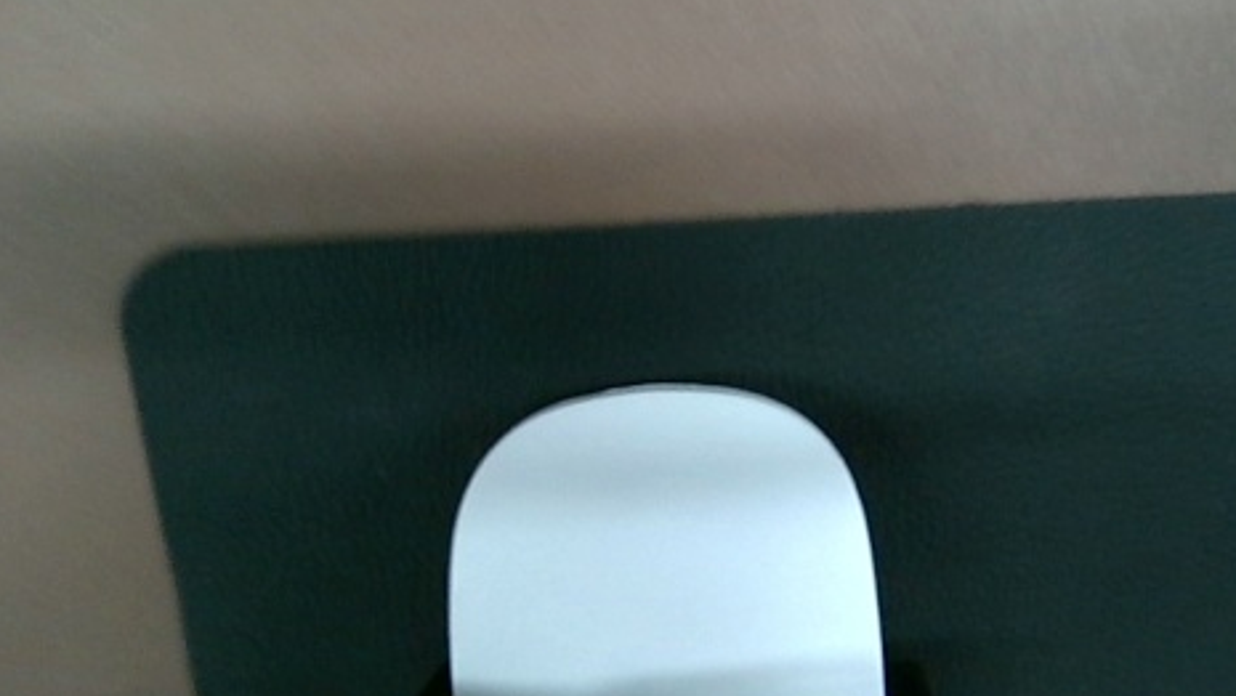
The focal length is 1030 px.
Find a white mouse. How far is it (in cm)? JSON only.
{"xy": [665, 614], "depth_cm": 14.4}
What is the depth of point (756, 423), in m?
0.142
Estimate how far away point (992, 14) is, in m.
0.137
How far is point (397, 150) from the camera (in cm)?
13.7
